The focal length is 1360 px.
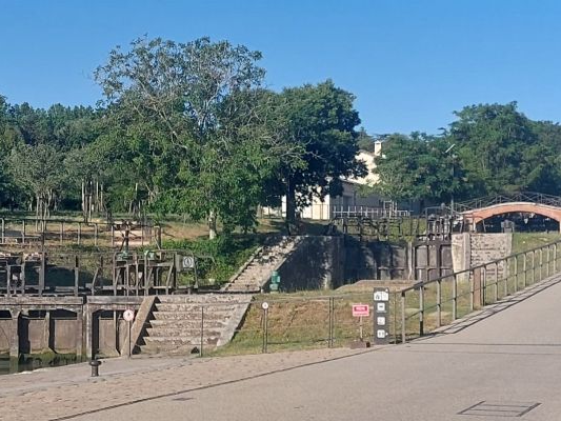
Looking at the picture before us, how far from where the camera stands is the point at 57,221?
204ft

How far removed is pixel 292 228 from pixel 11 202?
12.7 metres

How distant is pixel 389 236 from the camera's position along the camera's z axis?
62766 millimetres

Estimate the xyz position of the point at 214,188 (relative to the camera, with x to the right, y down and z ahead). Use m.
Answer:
(-2.50, -0.82, 52.11)

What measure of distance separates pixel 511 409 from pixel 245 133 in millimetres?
42672

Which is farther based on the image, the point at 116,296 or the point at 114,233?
the point at 114,233

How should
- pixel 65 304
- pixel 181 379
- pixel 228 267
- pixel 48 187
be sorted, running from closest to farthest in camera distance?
pixel 181 379
pixel 65 304
pixel 228 267
pixel 48 187

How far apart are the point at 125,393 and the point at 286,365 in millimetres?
4042

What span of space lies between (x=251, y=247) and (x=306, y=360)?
104 feet

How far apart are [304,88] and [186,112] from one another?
70.3 ft

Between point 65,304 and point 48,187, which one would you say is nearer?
point 65,304

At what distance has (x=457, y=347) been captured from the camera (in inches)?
962

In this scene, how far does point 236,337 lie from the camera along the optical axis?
3337 cm

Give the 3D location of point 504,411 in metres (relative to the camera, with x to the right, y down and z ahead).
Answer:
(2.55, 2.28, 15.31)

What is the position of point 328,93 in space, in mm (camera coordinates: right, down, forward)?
(2771, -6650, 76869)

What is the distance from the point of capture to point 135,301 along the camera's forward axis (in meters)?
37.4

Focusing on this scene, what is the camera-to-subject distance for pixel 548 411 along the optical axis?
15.2 meters

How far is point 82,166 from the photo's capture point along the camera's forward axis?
64457mm

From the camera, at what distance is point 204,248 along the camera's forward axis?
52.5 metres

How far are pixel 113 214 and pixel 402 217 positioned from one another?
1589cm

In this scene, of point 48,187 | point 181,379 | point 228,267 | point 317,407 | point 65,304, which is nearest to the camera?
point 317,407

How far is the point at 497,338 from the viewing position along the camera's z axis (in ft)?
84.7

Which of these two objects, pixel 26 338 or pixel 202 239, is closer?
pixel 26 338
